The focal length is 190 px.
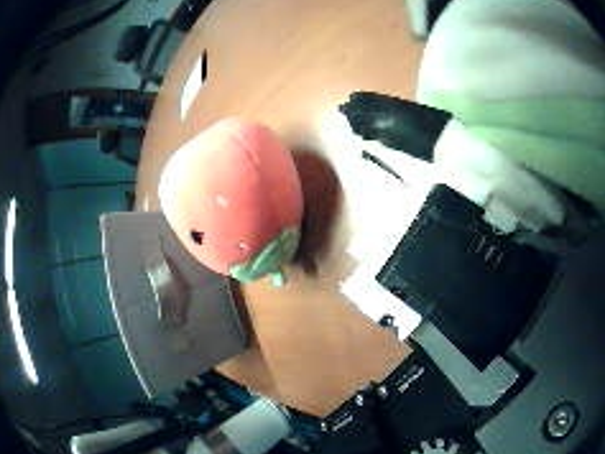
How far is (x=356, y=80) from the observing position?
5.17 inches

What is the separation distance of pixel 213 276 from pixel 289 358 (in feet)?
0.495

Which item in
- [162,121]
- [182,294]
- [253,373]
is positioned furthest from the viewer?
[162,121]

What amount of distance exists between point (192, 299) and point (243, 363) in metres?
0.158

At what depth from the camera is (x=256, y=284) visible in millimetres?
225

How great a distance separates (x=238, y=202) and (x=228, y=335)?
225mm

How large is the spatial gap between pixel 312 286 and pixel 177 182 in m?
0.135

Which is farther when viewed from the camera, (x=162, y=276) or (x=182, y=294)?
(x=182, y=294)

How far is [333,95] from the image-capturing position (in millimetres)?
146

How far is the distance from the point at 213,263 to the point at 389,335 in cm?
14.0

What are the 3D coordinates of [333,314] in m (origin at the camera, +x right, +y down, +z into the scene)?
(0.026, 0.077, 0.156)

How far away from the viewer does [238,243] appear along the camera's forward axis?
0.361 feet

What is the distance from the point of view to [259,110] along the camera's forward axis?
0.209m

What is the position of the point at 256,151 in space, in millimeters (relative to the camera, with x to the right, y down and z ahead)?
(-27, -44, 108)

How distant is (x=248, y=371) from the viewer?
0.271 meters

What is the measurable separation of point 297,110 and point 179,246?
21.6 centimetres

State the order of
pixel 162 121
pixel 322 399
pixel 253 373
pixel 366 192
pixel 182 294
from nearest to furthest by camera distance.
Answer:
pixel 366 192, pixel 322 399, pixel 182 294, pixel 253 373, pixel 162 121

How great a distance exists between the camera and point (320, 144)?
157mm

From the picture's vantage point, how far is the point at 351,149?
139 millimetres

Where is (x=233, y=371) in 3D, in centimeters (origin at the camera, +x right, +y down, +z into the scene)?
(-14.9, 29.0, 31.6)

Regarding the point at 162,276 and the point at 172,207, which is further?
the point at 162,276

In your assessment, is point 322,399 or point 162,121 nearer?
point 322,399

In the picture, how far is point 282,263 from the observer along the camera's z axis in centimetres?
13.6
